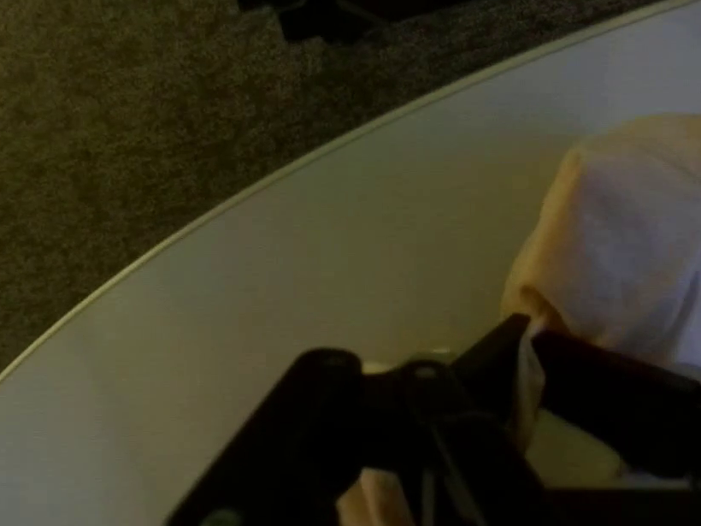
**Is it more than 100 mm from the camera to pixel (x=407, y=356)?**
yes

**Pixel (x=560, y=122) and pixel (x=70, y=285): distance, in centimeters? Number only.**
116.0

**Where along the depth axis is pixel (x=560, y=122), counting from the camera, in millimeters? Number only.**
168

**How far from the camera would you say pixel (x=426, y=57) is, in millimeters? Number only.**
875

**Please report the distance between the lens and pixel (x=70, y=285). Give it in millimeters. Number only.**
1181

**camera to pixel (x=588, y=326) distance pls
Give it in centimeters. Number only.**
15.0

